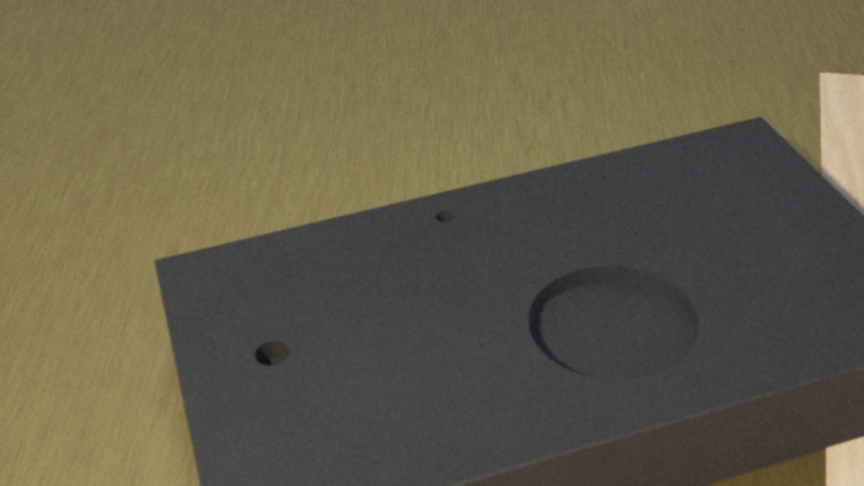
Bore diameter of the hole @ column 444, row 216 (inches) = 0.2in
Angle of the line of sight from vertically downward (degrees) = 52 degrees
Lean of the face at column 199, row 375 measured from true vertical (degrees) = 90 degrees
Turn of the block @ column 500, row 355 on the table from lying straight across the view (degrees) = 18 degrees
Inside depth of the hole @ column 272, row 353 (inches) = 0.2in
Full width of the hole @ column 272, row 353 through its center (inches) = 0.3in
